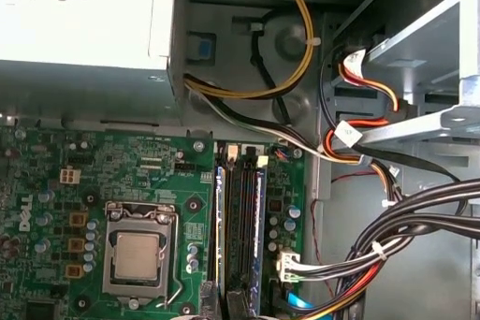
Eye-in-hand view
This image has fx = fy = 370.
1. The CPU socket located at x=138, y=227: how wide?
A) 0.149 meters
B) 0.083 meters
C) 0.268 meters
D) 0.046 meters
D
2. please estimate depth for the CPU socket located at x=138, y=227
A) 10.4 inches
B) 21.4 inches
A
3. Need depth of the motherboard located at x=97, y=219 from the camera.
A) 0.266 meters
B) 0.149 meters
A
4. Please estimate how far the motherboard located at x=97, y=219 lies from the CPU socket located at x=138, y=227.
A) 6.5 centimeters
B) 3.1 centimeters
B
